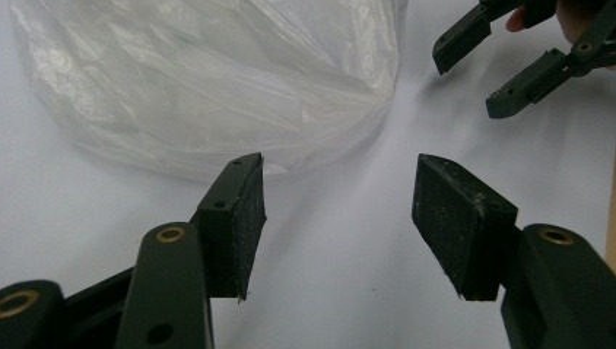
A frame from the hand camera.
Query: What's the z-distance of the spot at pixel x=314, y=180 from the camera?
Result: Depth: 0.172 m.
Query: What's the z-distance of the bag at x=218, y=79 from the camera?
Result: Depth: 0.189 m.
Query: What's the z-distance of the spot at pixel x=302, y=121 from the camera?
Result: Depth: 0.188 m.
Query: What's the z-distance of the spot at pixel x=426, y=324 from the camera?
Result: Depth: 0.151 m.
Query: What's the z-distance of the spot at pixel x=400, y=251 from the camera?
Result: Depth: 0.164 m.
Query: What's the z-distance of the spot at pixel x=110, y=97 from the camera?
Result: Depth: 0.167 m.
